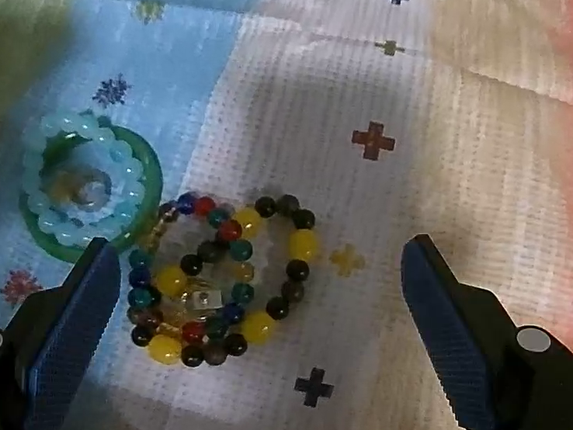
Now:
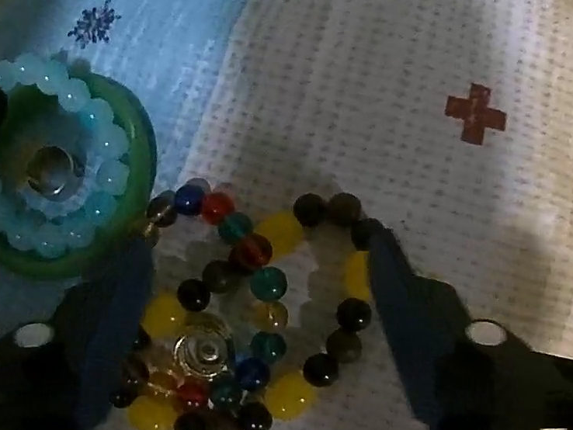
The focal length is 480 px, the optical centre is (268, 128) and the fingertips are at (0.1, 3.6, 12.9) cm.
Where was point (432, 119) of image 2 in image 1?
[343, 145]
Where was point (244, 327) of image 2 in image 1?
[226, 285]
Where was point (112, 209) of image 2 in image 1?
[134, 213]
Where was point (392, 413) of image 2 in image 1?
[329, 336]
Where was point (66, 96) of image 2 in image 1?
[98, 139]
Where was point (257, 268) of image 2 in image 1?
[234, 240]
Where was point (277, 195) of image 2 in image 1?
[244, 199]
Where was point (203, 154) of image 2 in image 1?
[193, 176]
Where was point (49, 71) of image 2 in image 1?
[84, 122]
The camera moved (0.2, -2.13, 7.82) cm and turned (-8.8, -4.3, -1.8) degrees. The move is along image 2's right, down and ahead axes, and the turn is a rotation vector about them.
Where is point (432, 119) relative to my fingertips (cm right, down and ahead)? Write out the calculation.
Same point in image 1: (343, 145)
Lens distortion: too large to triangulate
Estimated depth ~ 14.2 cm
Right of the camera ~ 5.1 cm
Down from the camera ~ -0.3 cm
From the fingertips = (right, down, depth) - fingertips = (5.1, -0.3, 14.2) - (0.1, 3.6, 12.9) = (5.0, -3.9, 1.3) cm
Between the fingers? no
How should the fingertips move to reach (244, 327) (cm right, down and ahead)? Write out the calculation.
Same point in image 1: (226, 285)
Lens distortion: large, but it mostly cancels out here
With the camera's turn undone = (226, 285) rotated by (8.8, 4.3, 1.8) degrees = (259, 205)
Parallax in y = 205 - 327 = -122 px
Pixels from centre = 205 - 128 = 77 px
Depth = (focal length * move down - pixels from centre * move ahead) / parallax = (480 * (-2.13) - 77 * 7.82) / (-122) = (-1022.4 - 602.14) / (-122) = -1624.54 / (-122) = 13.3 cm
Right of the camera ~ -0.7 cm
Down from the camera ~ 5.9 cm
From the fingertips = (right, down, depth) - fingertips = (-0.7, 5.9, 13.3) - (0.1, 3.6, 12.9) = (-0.8, 2.3, 0.4) cm
Between the fingers? no
